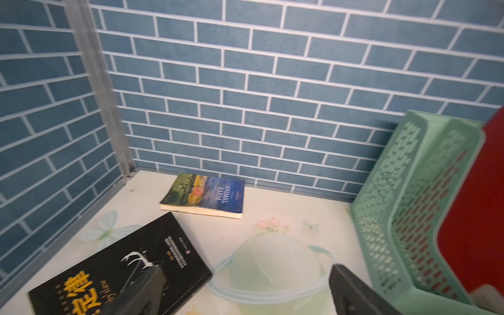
Question: Give me the longest visible dimension of the blue paperback near x=205, y=194. [mm] Format: JSON
Answer: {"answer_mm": 207}

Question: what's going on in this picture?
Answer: a black book, a smaller colorful book, a pale green translucent container and a green plastic basket sit on a white surface in front of blue brick-patterned walls.

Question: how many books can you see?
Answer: two books

Question: How far back from the lens is the blue paperback near x=205, y=194, in mm? Format: JSON
Answer: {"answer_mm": 488}

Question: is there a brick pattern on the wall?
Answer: yes, the wall has a blue brick pattern with pale lines.

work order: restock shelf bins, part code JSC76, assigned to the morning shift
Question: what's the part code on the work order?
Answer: the part code is JSC76.

